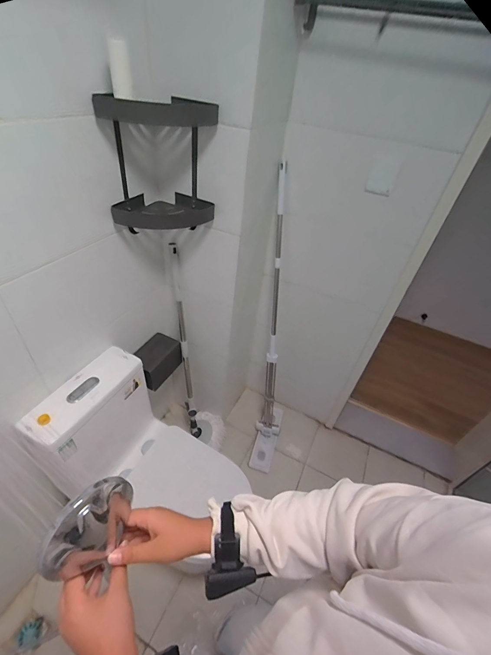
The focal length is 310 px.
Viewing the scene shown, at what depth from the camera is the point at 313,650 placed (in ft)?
0.86

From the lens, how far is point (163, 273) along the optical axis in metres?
1.21

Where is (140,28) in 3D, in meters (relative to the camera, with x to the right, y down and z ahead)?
(-0.259, -0.736, 0.755)

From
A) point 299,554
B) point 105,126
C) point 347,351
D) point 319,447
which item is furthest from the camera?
point 319,447

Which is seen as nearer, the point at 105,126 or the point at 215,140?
the point at 105,126

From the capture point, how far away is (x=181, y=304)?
49.74 inches

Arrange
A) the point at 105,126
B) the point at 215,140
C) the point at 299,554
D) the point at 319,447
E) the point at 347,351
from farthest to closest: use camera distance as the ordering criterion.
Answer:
the point at 319,447 → the point at 347,351 → the point at 215,140 → the point at 105,126 → the point at 299,554

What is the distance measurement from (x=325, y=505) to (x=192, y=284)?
0.94 m

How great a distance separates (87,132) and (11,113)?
158 millimetres

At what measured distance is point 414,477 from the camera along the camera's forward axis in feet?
5.91

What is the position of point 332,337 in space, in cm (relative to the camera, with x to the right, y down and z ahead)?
(44.9, 5.0, 157.3)

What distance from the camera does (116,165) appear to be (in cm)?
86.1

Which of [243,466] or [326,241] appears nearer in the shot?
[326,241]

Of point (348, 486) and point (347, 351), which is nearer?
point (348, 486)

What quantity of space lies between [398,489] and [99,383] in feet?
2.90

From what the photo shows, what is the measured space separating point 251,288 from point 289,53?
859 millimetres

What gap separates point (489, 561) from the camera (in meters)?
0.21

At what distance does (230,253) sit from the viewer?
1069 millimetres

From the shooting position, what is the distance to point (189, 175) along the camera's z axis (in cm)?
96.5

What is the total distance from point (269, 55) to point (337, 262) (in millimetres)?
739

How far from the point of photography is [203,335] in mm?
1337

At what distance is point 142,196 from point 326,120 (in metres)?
0.74

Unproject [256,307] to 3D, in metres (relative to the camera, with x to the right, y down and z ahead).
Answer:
(0.059, -0.103, 1.560)
